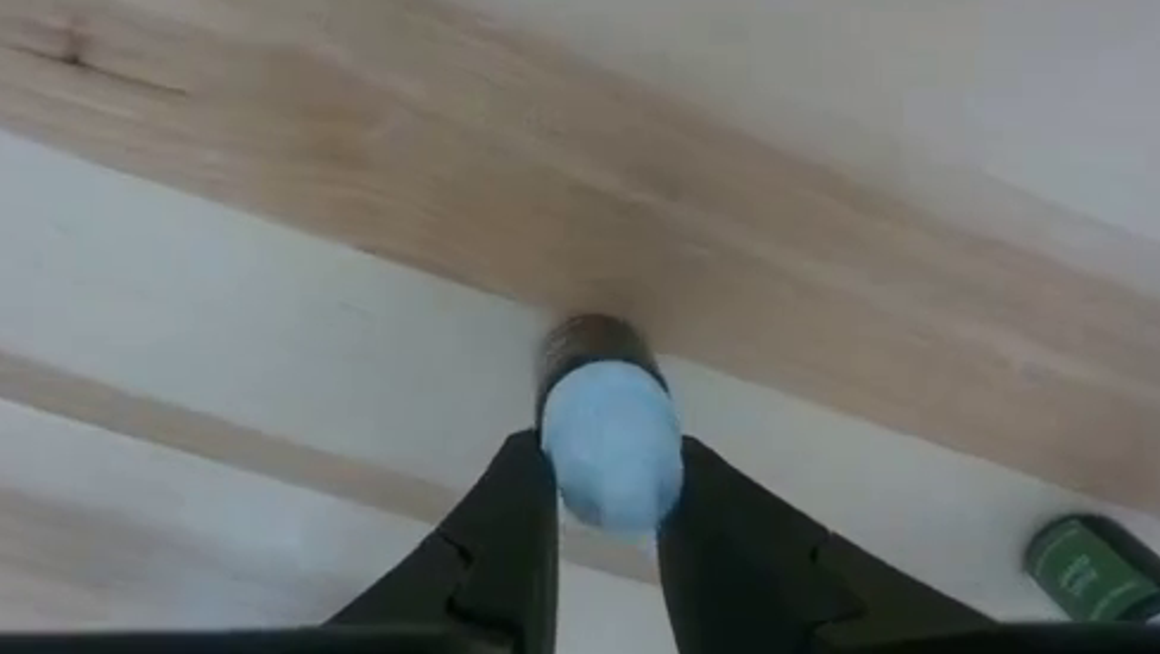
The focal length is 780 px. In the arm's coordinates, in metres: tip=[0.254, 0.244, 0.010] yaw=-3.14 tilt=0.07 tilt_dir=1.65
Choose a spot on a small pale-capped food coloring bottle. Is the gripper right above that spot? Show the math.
Small pale-capped food coloring bottle: pixel (604, 434)
Where the gripper would land: (604, 460)
Offset right in the picture: about -0.002 m
Offset up in the picture: about 0.013 m
Picture right, in the arm's axes = (cos(yaw), sin(yaw)) = (cos(-3.14), sin(-3.14)) = (-1.000, -0.002)
Picture up, in the arm's axes = (-sin(yaw), cos(yaw)) = (0.002, -1.000)
Move = offset right * picture right + offset up * picture up = -0.002 * (-1.000, -0.002) + 0.013 * (0.002, -1.000) = (0.002, -0.013) m
New position = tip + move = (0.254, 0.244) + (0.002, -0.013) = (0.256, 0.231) m
Length of the move = sqrt(0.002^2 + (-0.013)^2) = 0.013 m
Lined up (within 0.02 m)? 0.013 < 0.02, so yes
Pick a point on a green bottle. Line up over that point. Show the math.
Green bottle: pixel (1099, 569)
Where the gripper would land: (604, 460)
Offset right in the picture: about 0.086 m
Offset up in the picture: about -0.028 m
Picture right, in the arm's axes = (cos(yaw), sin(yaw)) = (cos(-3.14), sin(-3.14)) = (-1.000, -0.002)
Picture up, in the arm's axes = (-sin(yaw), cos(yaw)) = (0.002, -1.000)
Move = offset right * picture right + offset up * picture up = 0.086 * (-1.000, -0.002) + (-0.028) * (0.002, -1.000) = (-0.086, 0.028) m
New position = tip + move = (0.254, 0.244) + (-0.086, 0.028) = (0.168, 0.272) m
Length of the move = sqrt((-0.086)^2 + 0.028^2) = 0.090 m
Lined up before the move (within 0.02 m)? 0.090 >= 0.02, so no
